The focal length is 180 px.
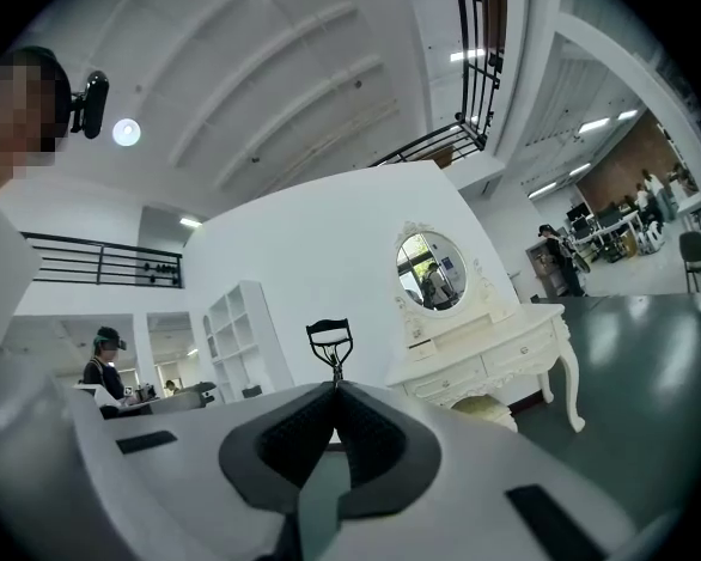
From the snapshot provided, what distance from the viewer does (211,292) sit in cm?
219.5

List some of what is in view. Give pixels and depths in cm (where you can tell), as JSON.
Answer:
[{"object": "curler", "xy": [328, 335]}, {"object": "vanity", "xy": [487, 352], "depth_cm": 69.3}]

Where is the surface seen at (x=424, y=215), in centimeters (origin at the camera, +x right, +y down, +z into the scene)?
(55.8, -49.2, 129.5)

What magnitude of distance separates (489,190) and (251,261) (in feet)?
14.959

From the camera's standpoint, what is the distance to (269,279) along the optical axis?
5.824 ft

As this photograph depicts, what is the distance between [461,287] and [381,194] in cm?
96.0

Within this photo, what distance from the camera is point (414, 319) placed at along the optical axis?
1210mm

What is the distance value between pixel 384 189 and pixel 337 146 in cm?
478.3

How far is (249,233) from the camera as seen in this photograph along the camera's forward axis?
1985 millimetres

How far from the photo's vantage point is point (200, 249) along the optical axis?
2.478m

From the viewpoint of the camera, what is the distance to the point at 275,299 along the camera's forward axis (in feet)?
5.649

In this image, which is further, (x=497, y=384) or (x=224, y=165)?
(x=224, y=165)

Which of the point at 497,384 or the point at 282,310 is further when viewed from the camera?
the point at 282,310

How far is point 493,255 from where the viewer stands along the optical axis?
42.01 inches

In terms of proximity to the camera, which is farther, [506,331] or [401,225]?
[401,225]

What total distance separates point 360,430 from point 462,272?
1.323 meters

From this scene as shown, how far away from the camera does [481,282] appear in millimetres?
1066

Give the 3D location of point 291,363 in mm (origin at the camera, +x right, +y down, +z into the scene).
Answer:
(-566, 794, 1581)
